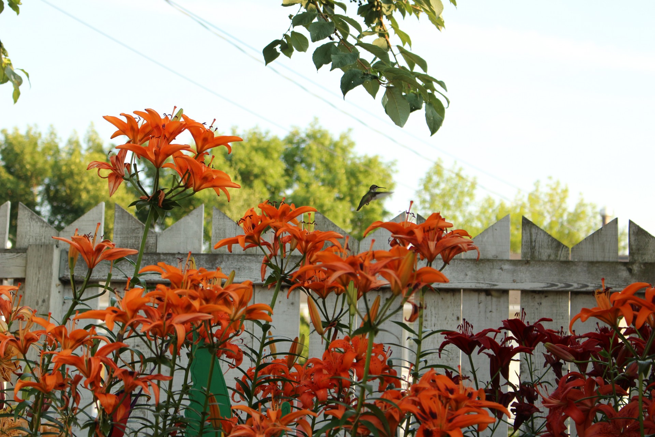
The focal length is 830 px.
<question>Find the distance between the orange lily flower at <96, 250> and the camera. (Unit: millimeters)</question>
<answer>approximately 1289 mm</answer>
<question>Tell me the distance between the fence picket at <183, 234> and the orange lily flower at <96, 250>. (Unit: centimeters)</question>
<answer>approximately 94.0 cm</answer>
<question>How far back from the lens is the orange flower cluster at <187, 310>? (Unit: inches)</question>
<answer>approximately 43.3 in</answer>
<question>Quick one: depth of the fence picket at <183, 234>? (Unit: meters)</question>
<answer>approximately 2.228 m</answer>
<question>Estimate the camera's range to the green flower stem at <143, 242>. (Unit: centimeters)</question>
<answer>approximately 130.8 cm</answer>
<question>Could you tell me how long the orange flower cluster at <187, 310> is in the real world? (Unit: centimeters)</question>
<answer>approximately 26.4 cm</answer>
